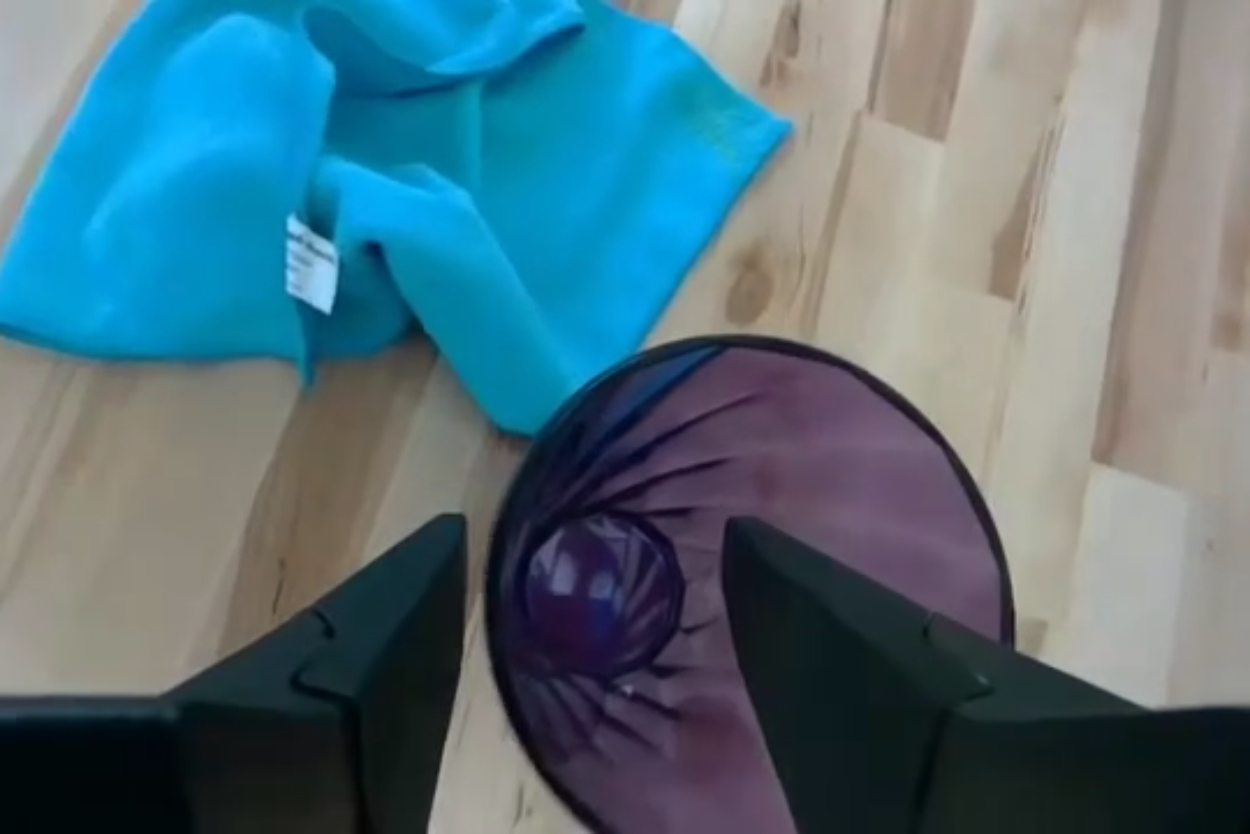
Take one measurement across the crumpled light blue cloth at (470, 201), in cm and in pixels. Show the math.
Actual span ≈ 25.1 cm
Opposite edges: (65, 128), (707, 244)
Span in pixels = √((707 - 65)² + (244 - 128)²) = 652 px
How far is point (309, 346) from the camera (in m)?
0.268
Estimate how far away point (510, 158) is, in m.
0.299
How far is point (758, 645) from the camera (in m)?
0.092
